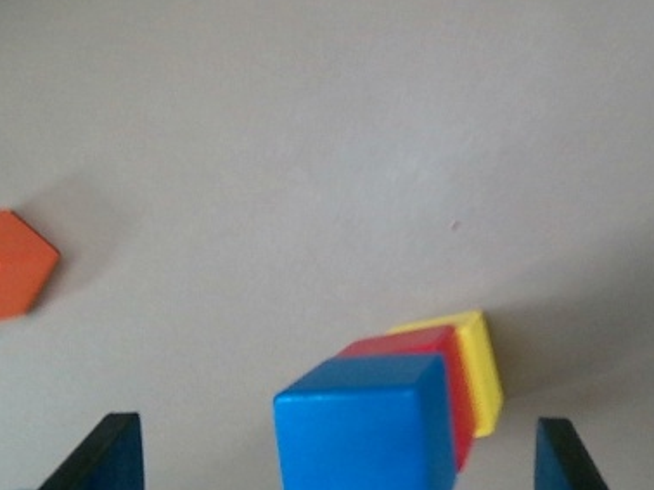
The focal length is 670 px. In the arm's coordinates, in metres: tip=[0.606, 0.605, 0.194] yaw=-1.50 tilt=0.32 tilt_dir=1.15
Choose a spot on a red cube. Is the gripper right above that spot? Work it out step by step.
Red cube: pixel (428, 345)
Going straight down, the gripper lands at: (390, 393)
Offset right in the image ≈ -0.002 m
Offset up in the image ≈ 0.003 m
Image right, in the arm's axes = (cos(yaw), sin(yaw)) = (cos(-1.50), sin(-1.50)) = (0.071, -0.997)
Image up, in the arm's axes = (-sin(yaw), cos(yaw)) = (0.997, 0.071)
Move = offset right * image right + offset up * image up = -0.002 * (0.071, -0.997) + 0.003 * (0.997, 0.071) = (0.003, 0.002) m
New position = tip + move = (0.606, 0.605) + (0.003, 0.002) = (0.609, 0.607) m
Distance to move = sqrt(0.003^2 + 0.002^2) = 0.004 m
Lined up (within 0.02 m)? 0.004 < 0.02, so yes
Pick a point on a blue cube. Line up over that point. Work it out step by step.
Blue cube: pixel (360, 445)
Going straight down, the gripper lands at: (390, 393)
Offset right in the image ≈ -0.009 m
Offset up in the image ≈ -0.015 m
Image right, in the arm's axes = (cos(yaw), sin(yaw)) = (cos(-1.50), sin(-1.50)) = (0.071, -0.997)
Image up, in the arm's axes = (-sin(yaw), cos(yaw)) = (0.997, 0.071)
Move = offset right * image right + offset up * image up = -0.009 * (0.071, -0.997) + (-0.015) * (0.997, 0.071) = (-0.016, 0.008) m
New position = tip + move = (0.606, 0.605) + (-0.016, 0.008) = (0.590, 0.613) m
Distance to move = sqrt((-0.016)^2 + 0.008^2) = 0.018 m
Already lined up (within 0.02 m)? 0.018 < 0.02, so yes
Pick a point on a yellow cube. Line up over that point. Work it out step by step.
Yellow cube: pixel (478, 362)
Going straight down, the gripper lands at: (390, 393)
Offset right in the image ≈ 0.011 m
Offset up in the image ≈ -0.012 m, after correcting for the viewing angle (in raw pixels, the point is above the landing spot)
Image right, in the arm's axes = (cos(yaw), sin(yaw)) = (cos(-1.50), sin(-1.50)) = (0.071, -0.997)
Image up, in the arm's axes = (-sin(yaw), cos(yaw)) = (0.997, 0.071)
Move = offset right * image right + offset up * image up = 0.011 * (0.071, -0.997) + (-0.012) * (0.997, 0.071) = (-0.011, -0.012) m
New position = tip + move = (0.606, 0.605) + (-0.011, -0.012) = (0.595, 0.593) m
Distance to move = sqrt((-0.011)^2 + (-0.012)^2) = 0.016 m
Already lined up (within 0.02 m)? 0.016 < 0.02, so yes
